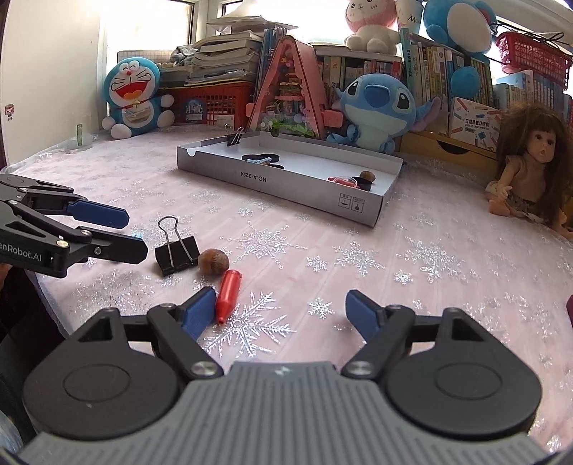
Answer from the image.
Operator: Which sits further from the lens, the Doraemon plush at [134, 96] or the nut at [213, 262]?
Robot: The Doraemon plush is farther.
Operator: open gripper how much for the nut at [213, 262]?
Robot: It's about 0.9 in across.
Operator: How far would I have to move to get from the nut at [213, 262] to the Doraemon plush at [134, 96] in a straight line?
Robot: ~27.0 in
